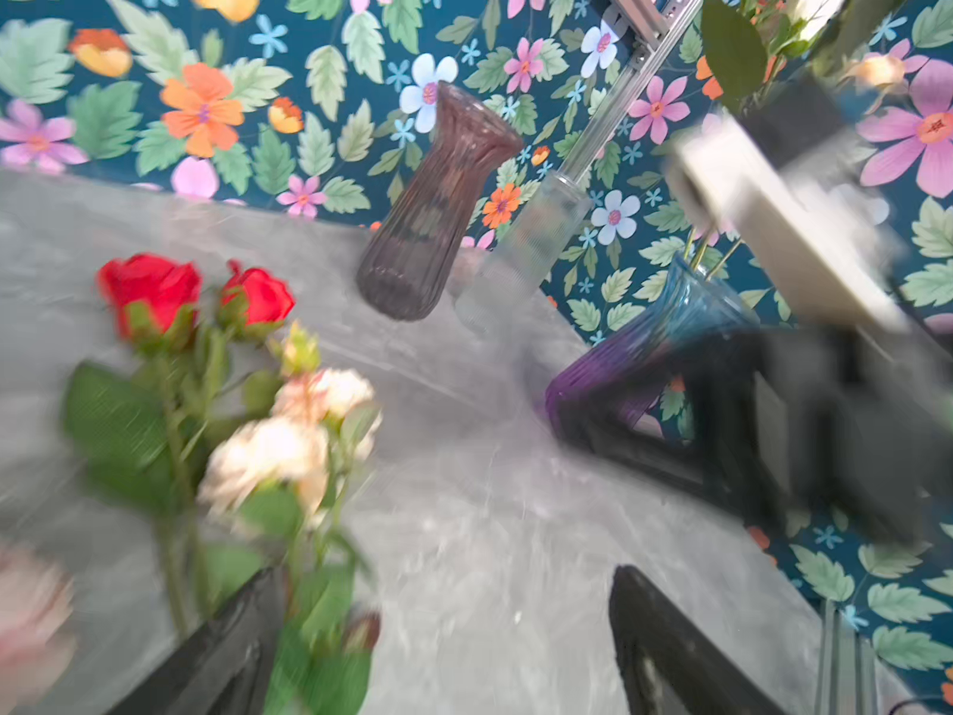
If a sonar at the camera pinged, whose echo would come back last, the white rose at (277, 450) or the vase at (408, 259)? the vase
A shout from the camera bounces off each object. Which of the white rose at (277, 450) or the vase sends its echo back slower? the vase
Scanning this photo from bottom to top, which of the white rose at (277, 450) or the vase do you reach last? the vase
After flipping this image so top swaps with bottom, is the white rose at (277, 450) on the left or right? left
